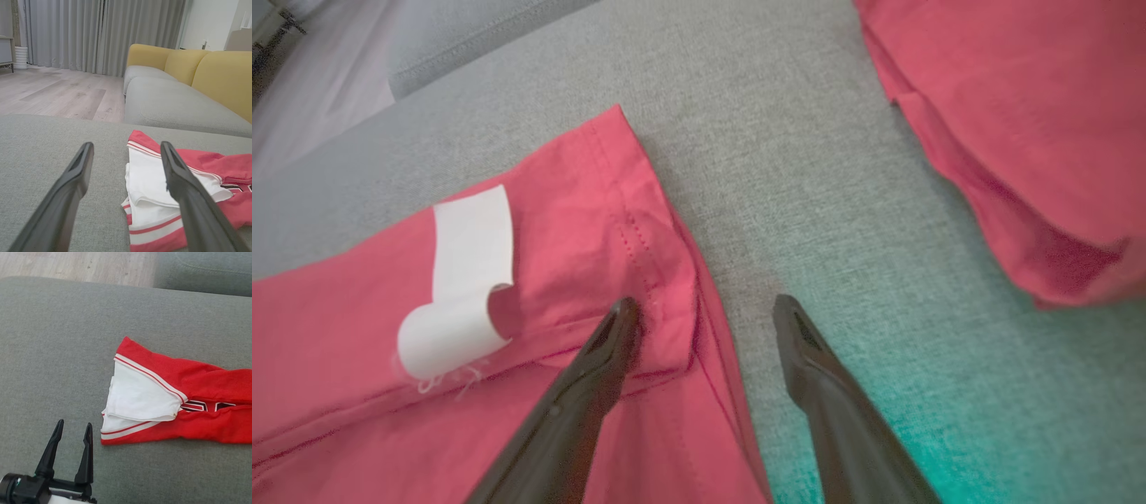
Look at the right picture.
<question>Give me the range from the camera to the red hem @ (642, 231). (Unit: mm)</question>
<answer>103 millimetres</answer>
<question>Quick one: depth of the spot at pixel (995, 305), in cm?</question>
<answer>8.6 centimetres</answer>
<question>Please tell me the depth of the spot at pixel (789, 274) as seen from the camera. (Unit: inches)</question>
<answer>4.0 inches</answer>
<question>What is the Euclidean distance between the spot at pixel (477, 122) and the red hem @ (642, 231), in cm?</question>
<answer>14.0 centimetres</answer>
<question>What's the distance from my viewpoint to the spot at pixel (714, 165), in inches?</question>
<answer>4.8 inches</answer>
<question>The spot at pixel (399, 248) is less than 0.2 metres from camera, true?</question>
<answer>yep</answer>
